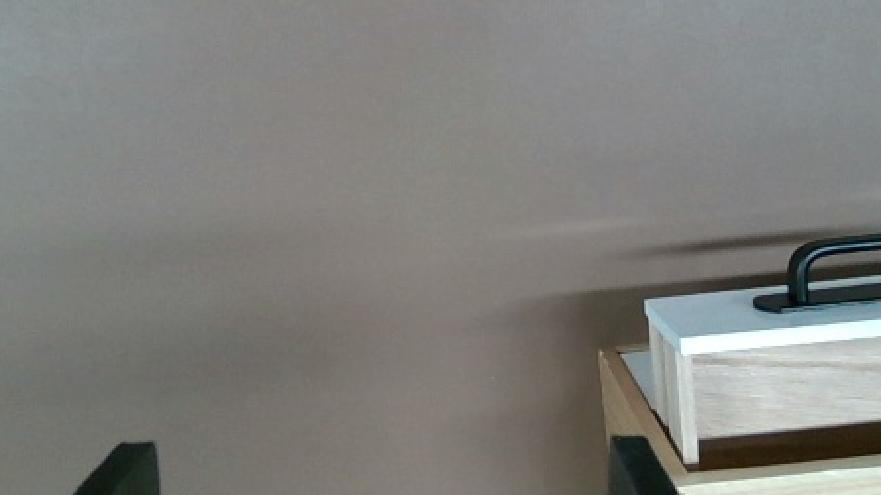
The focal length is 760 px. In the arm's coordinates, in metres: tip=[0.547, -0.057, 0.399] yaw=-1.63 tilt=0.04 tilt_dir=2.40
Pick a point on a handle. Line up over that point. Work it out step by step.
Handle: at (815, 250)
Going straight down, the gripper lands at: (437, 181)
Error right in the picture ≈ 0.218 m
Error up in the picture ≈ -0.021 m
Picture right, in the arm's axes = (cos(yaw), sin(yaw)) = (cos(-1.63), sin(-1.63)) = (-0.059, -0.998)
Picture up, in the arm's axes = (-sin(yaw), cos(yaw)) = (0.998, -0.059)
Move = error right · picture right + error up · picture up = 0.218 · (-0.059, -0.998) + (-0.021) · (0.998, -0.059) = (-0.034, -0.216) m
Target = tip + move = (0.547, -0.057) + (-0.034, -0.216) = (0.513, -0.273) m
Length of the move = √((-0.034)² + (-0.216)²) = 0.219 m
Lined up to begin with (within 0.02 m)? 0.219 ≥ 0.02, so no
